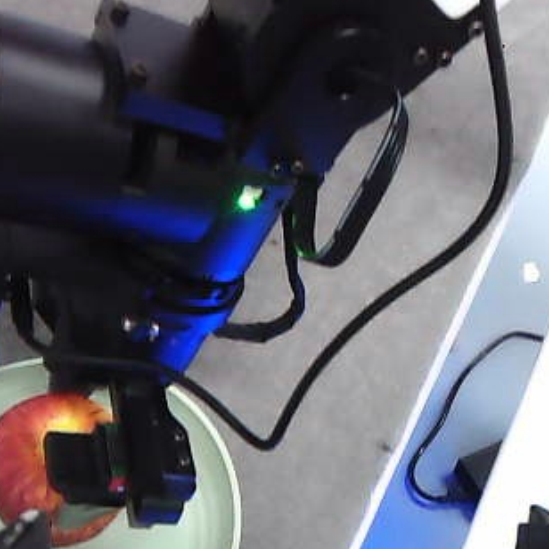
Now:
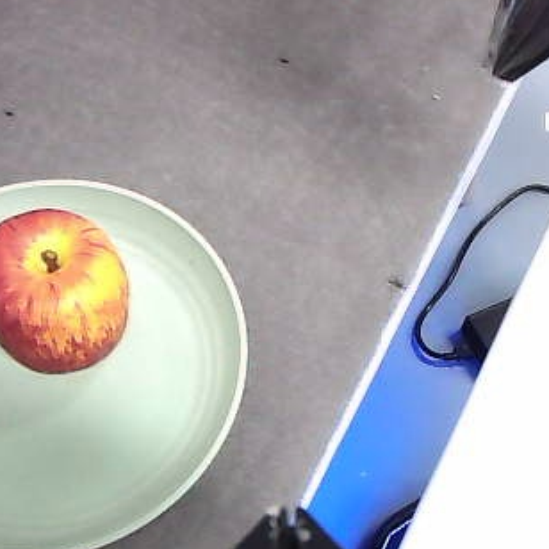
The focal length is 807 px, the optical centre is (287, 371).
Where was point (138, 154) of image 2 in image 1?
hidden
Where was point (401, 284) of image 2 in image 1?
[388, 447]
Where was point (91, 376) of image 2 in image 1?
[91, 548]
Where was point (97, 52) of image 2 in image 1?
hidden
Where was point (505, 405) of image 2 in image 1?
out of view
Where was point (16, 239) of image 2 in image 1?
[27, 424]
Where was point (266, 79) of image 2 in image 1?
[257, 258]
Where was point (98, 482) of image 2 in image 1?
out of view
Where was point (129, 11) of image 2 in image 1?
hidden
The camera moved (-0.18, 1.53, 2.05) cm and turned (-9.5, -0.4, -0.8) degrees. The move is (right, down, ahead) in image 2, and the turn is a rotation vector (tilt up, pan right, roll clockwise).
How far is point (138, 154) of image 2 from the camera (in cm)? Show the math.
Match in image 1: hidden, so can't triangulate
Depth ≈ 46.4 cm
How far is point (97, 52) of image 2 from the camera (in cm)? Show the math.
Match in image 1: hidden, so can't triangulate
Depth ≈ 48.8 cm
